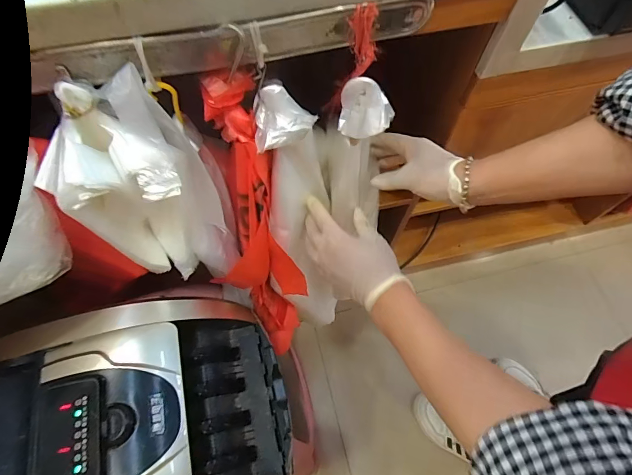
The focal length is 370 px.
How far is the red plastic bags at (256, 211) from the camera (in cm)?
43.8
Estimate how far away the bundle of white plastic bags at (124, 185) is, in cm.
33.6
